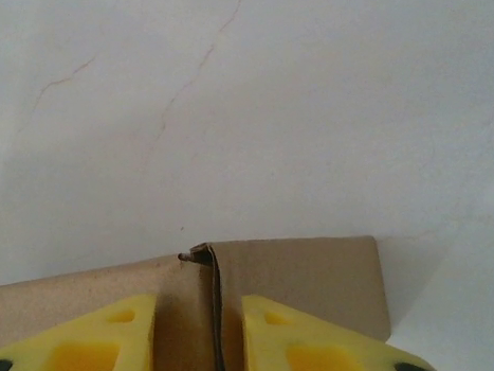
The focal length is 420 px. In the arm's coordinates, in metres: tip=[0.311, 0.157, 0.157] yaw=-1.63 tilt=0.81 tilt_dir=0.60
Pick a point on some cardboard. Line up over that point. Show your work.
Cardboard: pixel (319, 275)
Spot straight below the gripper: (202, 317)
Gap right in the image ~ 0.007 m
Gap up in the image ~ 0.003 m
Image right, in the arm's axes = (cos(yaw), sin(yaw)) = (cos(-1.63), sin(-1.63)) = (-0.059, -0.998)
Image up, in the arm's axes = (-sin(yaw), cos(yaw)) = (0.998, -0.059)
Move = gap right * image right + gap up * image up = 0.007 * (-0.059, -0.998) + 0.003 * (0.998, -0.059) = (0.003, -0.007) m
New position = tip + move = (0.311, 0.157) + (0.003, -0.007) = (0.314, 0.150) m
Distance to move = sqrt(0.003**2 + (-0.007)**2) = 0.008 m
Lined up before moving (within 0.02 m)? 0.008 < 0.02, so yes
